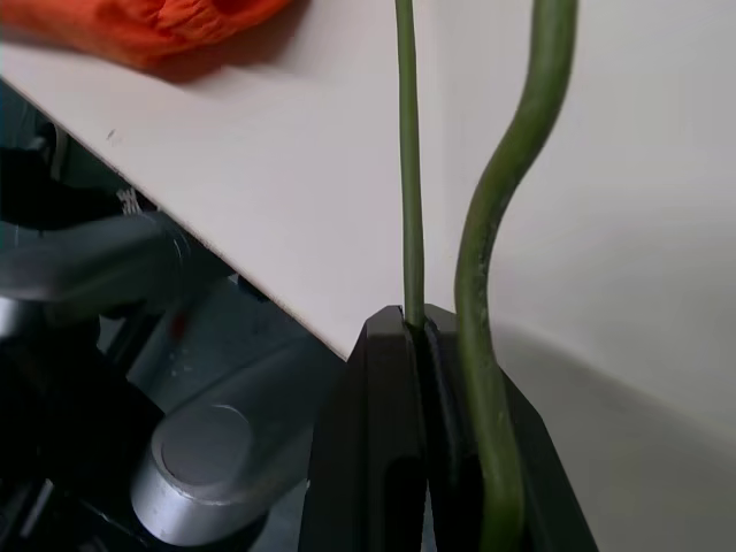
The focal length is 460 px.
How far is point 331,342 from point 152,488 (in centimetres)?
24.0

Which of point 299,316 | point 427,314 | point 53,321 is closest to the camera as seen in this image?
point 427,314

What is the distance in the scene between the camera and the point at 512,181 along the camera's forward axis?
0.183 feet

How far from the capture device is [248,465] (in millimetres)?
295

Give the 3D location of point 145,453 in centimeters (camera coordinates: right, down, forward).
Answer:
(-15.2, 12.6, 31.7)

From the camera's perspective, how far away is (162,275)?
17.60 inches

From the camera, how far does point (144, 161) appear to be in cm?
18.7

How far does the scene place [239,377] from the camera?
341mm

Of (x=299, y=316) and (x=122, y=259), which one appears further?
(x=122, y=259)

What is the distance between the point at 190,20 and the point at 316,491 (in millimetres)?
162

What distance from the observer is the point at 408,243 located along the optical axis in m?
0.091

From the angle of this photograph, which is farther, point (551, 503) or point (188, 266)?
point (188, 266)

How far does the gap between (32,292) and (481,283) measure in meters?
0.405

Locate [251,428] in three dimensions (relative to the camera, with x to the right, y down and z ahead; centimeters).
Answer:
(-7.4, 10.3, 30.5)

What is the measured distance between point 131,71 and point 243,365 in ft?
0.753

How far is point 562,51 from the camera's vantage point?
0.052 meters

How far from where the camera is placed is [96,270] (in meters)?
0.395
